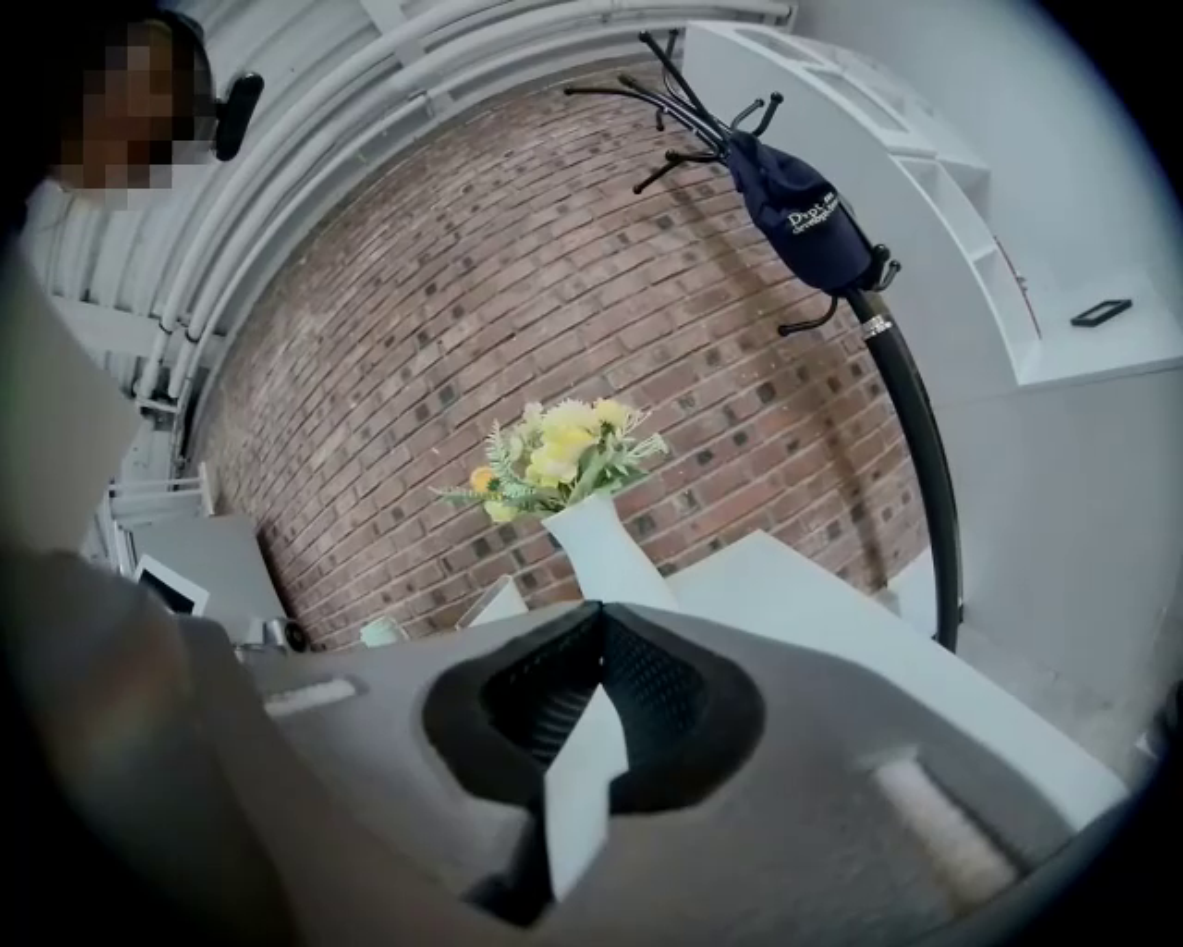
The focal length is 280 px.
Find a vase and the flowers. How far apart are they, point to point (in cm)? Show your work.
Vase: at (609, 550), depth ≈ 27.6 cm
Flowers: at (557, 450), depth ≈ 27.3 cm
Gap in the image plane ≈ 11.3 cm
Depth gap = 27.6 − 27.3 = 0.3 cm
Total distance = √(gap in the image plane² + depth gap²) = √(11.3² + 0.3²) = 11.3 cm
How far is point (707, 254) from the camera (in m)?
0.546
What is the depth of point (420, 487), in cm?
63.9
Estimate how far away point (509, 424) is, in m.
0.608
